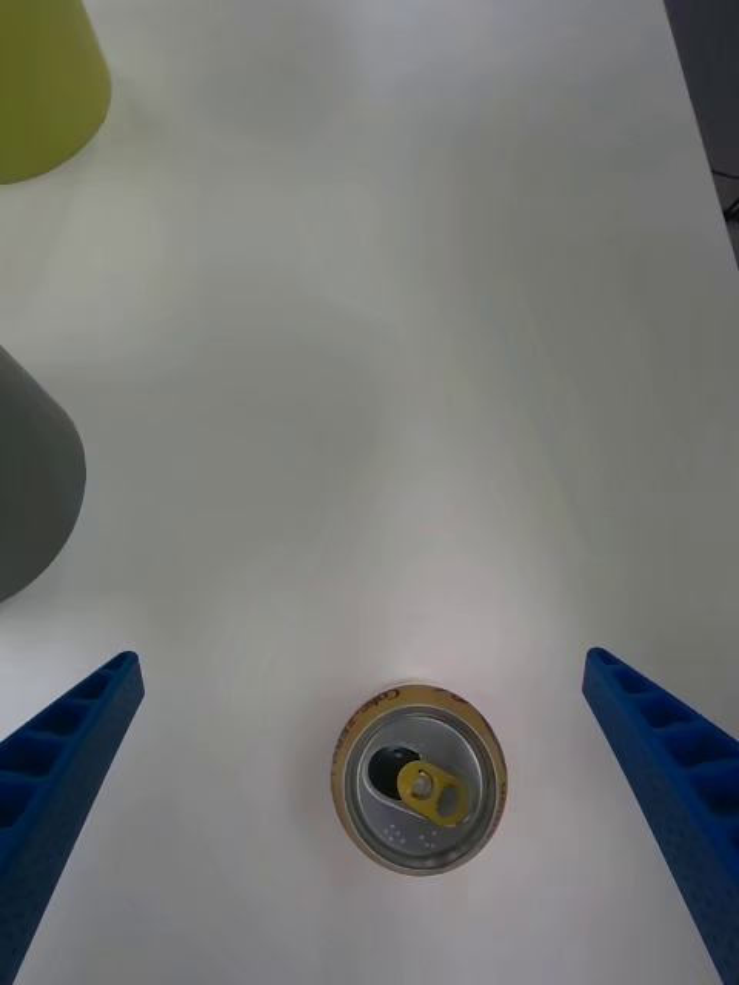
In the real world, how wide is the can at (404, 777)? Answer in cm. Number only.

6.2

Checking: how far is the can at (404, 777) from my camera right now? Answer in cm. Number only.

21.0

